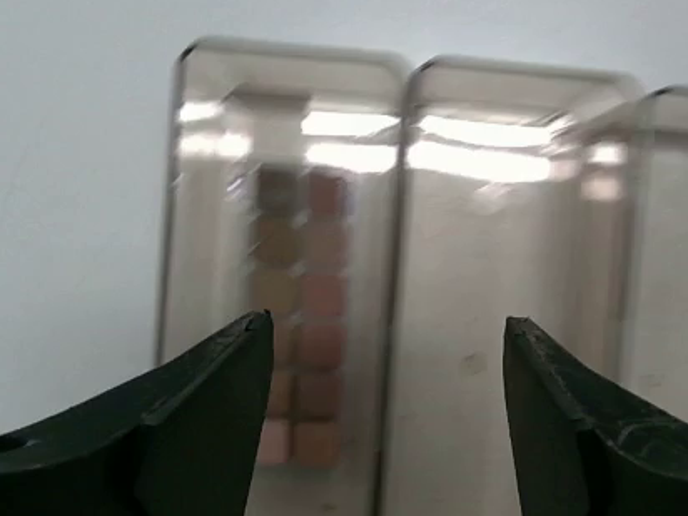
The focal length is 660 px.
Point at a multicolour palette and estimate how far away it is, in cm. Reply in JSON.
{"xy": [299, 231], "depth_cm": 27.2}
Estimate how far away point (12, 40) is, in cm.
26.8
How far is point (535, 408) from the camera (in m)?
0.109
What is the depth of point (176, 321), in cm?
27.5
